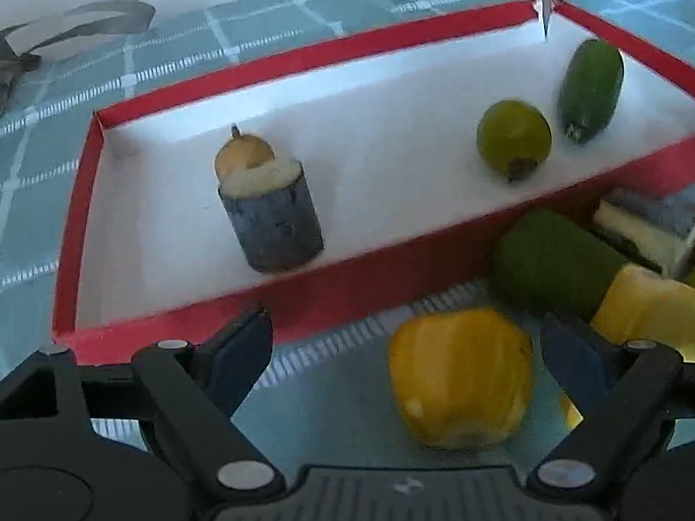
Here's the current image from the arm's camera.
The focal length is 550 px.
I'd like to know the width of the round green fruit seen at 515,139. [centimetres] 3.5 centimetres
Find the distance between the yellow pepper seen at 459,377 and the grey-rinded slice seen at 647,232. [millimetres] 86 millimetres
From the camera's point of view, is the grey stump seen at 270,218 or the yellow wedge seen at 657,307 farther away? The grey stump
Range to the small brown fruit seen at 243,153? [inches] 9.6 inches
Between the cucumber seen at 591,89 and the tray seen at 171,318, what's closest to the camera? The tray
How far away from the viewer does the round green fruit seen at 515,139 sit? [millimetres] 241 millimetres
